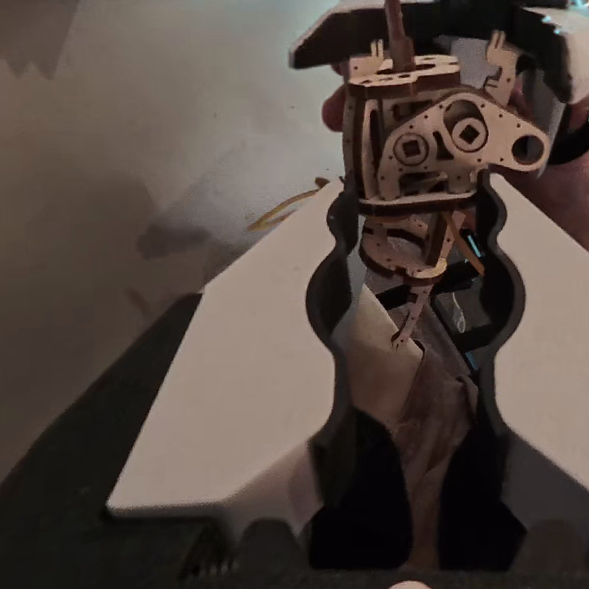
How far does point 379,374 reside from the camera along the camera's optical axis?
31.3 cm

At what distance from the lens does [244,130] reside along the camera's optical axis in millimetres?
273

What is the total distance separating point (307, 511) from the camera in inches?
3.04

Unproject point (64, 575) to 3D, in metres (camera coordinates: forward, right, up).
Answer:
(0.066, -0.022, -0.028)

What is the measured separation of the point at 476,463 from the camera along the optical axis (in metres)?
0.321

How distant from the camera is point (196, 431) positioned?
0.256 feet

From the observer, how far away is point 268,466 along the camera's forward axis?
7.1cm

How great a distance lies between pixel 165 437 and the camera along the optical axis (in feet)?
0.256

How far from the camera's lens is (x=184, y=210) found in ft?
0.724

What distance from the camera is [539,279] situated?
0.091 metres
